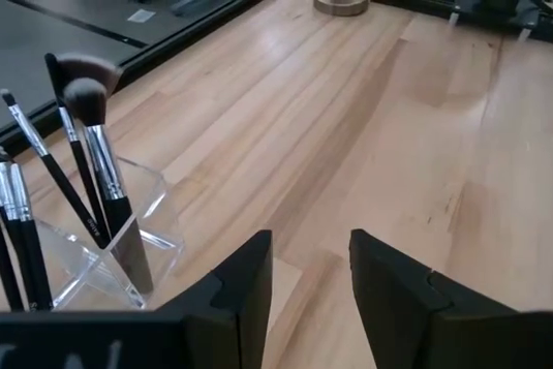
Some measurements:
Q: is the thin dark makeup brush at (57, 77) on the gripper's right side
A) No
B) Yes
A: A
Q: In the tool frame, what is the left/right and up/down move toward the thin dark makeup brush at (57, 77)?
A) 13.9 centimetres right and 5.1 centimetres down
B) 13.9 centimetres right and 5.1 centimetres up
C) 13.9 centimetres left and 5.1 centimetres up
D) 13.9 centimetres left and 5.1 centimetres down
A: C
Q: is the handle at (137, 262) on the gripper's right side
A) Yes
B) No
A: B
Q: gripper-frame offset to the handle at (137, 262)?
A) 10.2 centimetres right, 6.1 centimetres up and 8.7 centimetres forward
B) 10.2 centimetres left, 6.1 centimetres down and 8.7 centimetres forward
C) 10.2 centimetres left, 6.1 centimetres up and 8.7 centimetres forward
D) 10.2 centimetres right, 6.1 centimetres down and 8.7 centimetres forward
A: B
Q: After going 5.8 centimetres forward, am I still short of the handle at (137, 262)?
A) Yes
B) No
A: A
